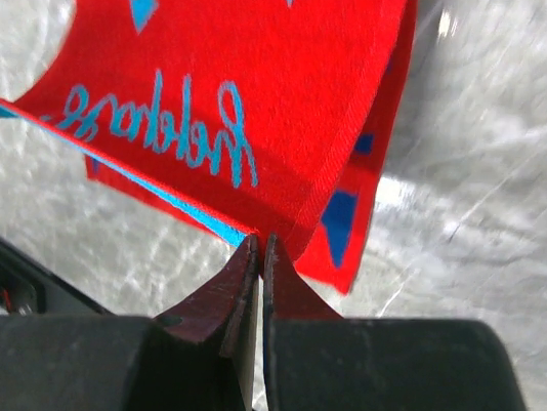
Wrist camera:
**Question:** Estimate depth: the spot at pixel (521, 100). Use centimeters. Just the number.
**Answer:** 17.4

**Question:** Estimate depth: the spot at pixel (68, 80). Use centimeters. Just the number.
**Answer:** 28.9

**Question:** Estimate depth: the spot at pixel (125, 311). Use centimeters. Just the number.
**Answer:** 38.1

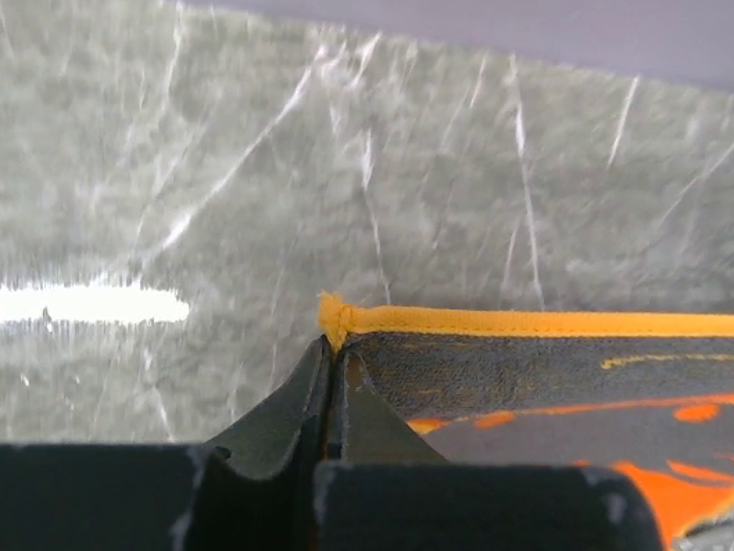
**Question:** Estimate depth: the spot at pixel (360, 454). Use centimeters. Just the number.
**Answer:** 7.5

**Question:** Estimate depth: the spot at pixel (186, 312). Use centimeters. Just the number.
**Answer:** 27.6

**Question:** Estimate depth: the spot at pixel (310, 419). Use centimeters. Just the number.
**Answer:** 9.1

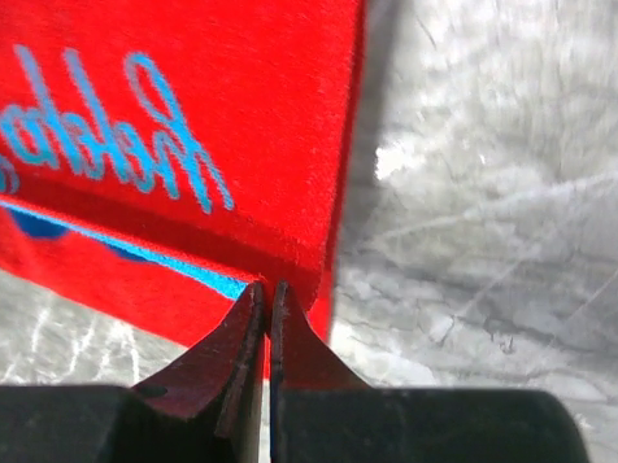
**Question:** Estimate depth: the spot at pixel (142, 27). Use centimeters. Just the number.
**Answer:** 17.1

**Question:** Estimate depth: the spot at pixel (408, 297). Use centimeters. Just the number.
**Answer:** 17.1

**Question:** Estimate depth: the spot at pixel (43, 38). Use centimeters. Just the number.
**Answer:** 19.1

